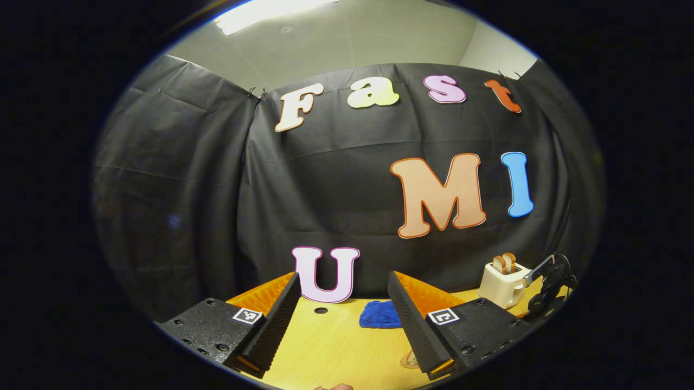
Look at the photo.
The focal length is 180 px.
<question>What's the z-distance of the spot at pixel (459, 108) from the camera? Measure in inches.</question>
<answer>21 inches</answer>
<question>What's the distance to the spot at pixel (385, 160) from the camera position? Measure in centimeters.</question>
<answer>59 centimeters</answer>
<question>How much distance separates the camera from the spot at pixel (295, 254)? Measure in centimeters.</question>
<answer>64 centimeters</answer>
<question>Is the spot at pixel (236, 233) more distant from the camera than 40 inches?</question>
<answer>No</answer>
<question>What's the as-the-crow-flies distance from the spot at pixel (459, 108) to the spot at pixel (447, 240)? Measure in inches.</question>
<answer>25 inches</answer>
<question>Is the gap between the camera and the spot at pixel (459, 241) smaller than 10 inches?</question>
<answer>No</answer>
